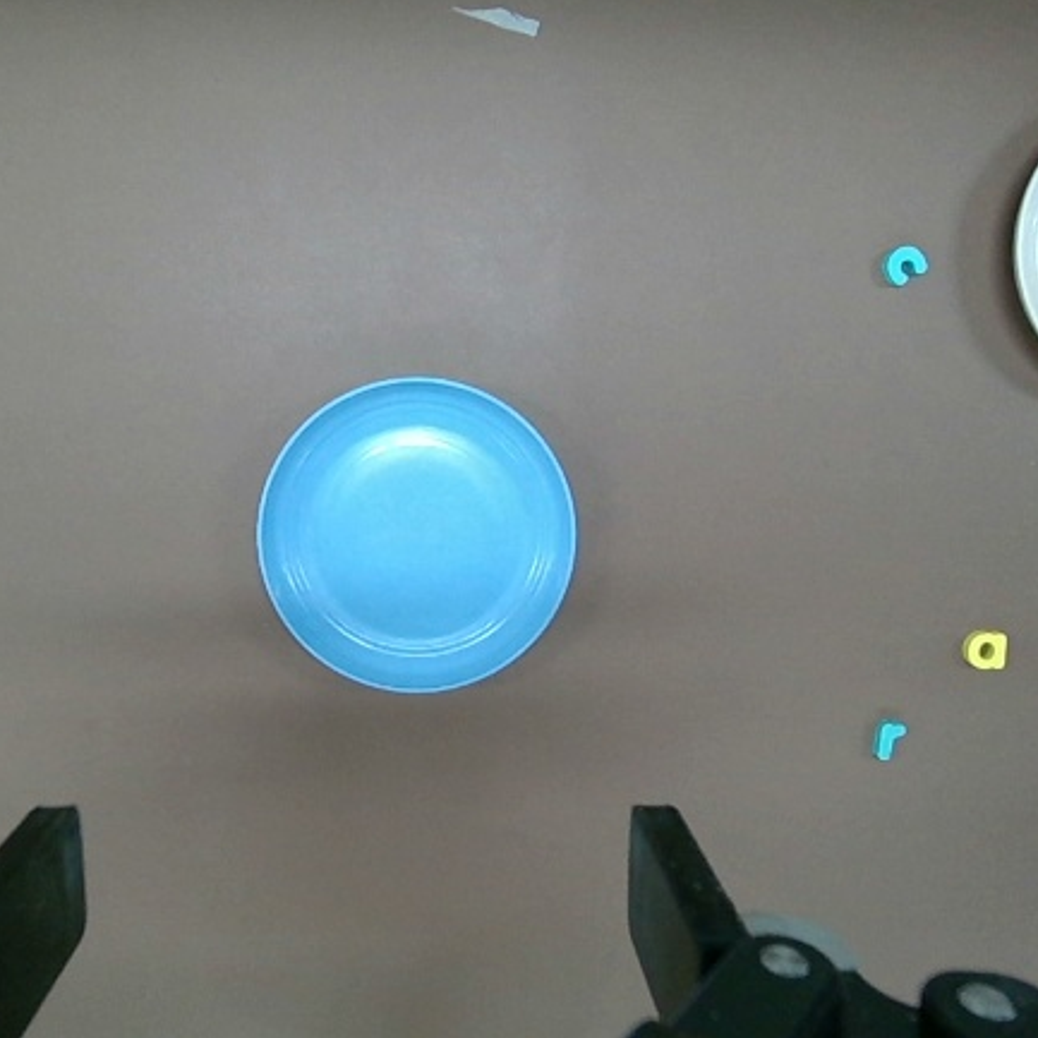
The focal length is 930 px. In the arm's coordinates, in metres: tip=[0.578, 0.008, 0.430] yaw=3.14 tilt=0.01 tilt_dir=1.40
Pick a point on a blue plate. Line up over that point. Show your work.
Blue plate: at (418, 511)
Spot straight below the gripper: (404, 503)
Offset right in the image ~ 0.009 m
Offset up in the image ~ -0.005 m
Image right, in the arm's axes = (cos(yaw), sin(yaw)) = (cos(3.14), sin(3.14)) = (-1.000, 0.002)
Image up, in the arm's axes = (-sin(yaw), cos(yaw)) = (-0.002, -1.000)
Move = offset right * image right + offset up * image up = 0.009 * (-1.000, 0.002) + (-0.005) * (-0.002, -1.000) = (-0.009, 0.005) m
Goal = tip + move = (0.578, 0.008) + (-0.009, 0.005) = (0.569, 0.013) m
Length of the move = sqrt((-0.009)**2 + 0.005**2) = 0.010 m
Lined up before moving (within 0.02 m)? 0.010 < 0.02, so yes
